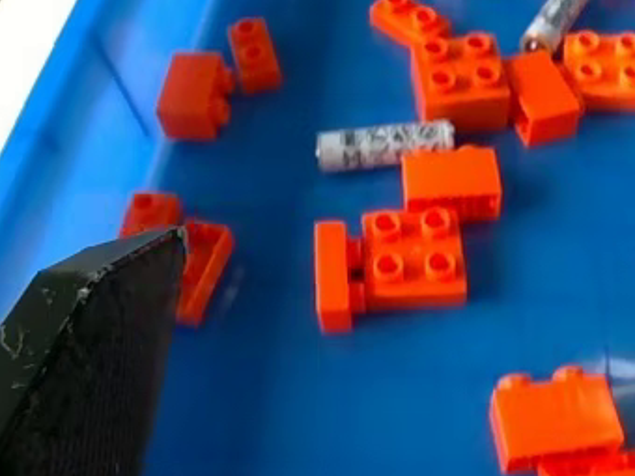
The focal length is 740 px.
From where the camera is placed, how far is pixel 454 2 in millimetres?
293

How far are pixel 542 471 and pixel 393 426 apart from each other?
0.042 meters

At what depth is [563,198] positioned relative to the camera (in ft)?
0.783

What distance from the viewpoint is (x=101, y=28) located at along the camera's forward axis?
233 millimetres

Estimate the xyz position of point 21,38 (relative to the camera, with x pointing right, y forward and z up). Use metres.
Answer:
(-0.125, 0.315, 0.085)

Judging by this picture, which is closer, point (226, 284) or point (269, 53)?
point (226, 284)

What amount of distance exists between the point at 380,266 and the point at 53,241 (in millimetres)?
94

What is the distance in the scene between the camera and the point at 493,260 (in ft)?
0.752

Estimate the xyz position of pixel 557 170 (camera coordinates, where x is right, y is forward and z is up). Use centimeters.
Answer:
(8.2, 24.5, 2.3)

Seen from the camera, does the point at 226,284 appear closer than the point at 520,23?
Yes

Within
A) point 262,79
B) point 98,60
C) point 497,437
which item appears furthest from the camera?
point 262,79

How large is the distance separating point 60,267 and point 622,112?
22.6 cm

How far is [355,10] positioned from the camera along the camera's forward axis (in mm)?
299

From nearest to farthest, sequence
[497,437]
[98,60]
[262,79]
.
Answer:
[497,437]
[98,60]
[262,79]

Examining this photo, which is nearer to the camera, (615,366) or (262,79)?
(615,366)

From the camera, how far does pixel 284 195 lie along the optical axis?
0.253 m

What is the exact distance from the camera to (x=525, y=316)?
218 mm

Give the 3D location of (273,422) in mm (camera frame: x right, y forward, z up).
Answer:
(-12, 212, -52)

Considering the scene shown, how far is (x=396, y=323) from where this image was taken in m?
0.223

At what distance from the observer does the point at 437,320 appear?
8.73 inches

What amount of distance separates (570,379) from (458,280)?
4.4 cm

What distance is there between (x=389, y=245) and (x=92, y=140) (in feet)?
0.319

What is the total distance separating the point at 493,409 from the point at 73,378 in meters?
0.146
